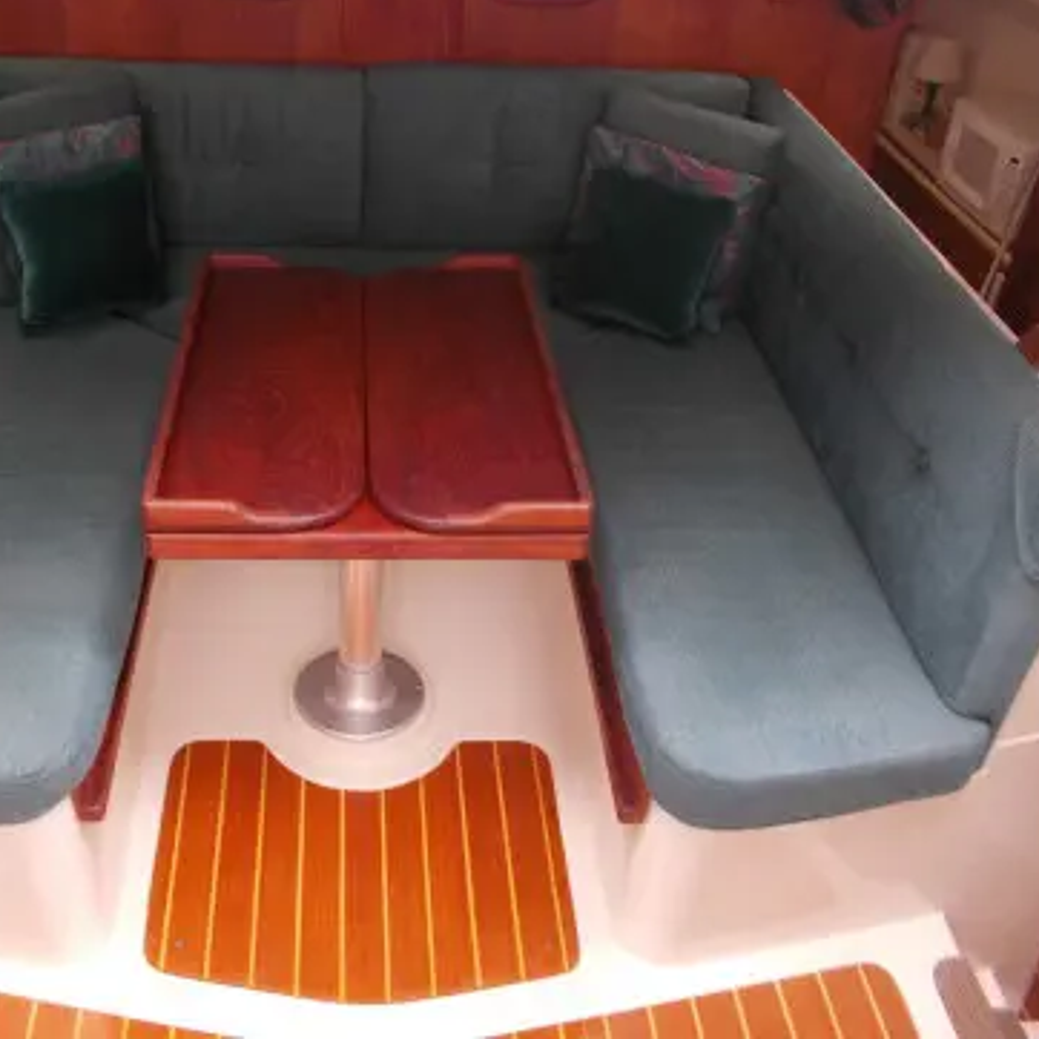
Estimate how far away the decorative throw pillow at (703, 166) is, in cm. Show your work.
Opposite edges: (768, 124), (702, 329)
Actual size ≈ 46.2 cm
Size in the image = √((768 − 702)² + (329 − 124)²) = 215 px
Focal length ≈ 1200 px
Distance = focal length × actual size ÷ size in the image = 1200 × 46.2 ÷ 215 = 257.9 cm
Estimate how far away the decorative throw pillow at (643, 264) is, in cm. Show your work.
Opposite edges: (664, 181), (616, 325)
Actual size ≈ 31.7 cm
Size in the image = √((664 − 616)² + (325 − 181)²) = 152 px
Distance = focal length × actual size ÷ size in the image = 1200 × 31.7 ÷ 152 = 250.3 cm
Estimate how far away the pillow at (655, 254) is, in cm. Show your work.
Opposite edges: (569, 233), (711, 274)
Actual size ≈ 30.8 cm
Size in the image = √((711 − 569)² + (274 − 233)²) = 148 px
Distance = focal length × actual size ÷ size in the image = 1200 × 30.8 ÷ 148 = 249.7 cm
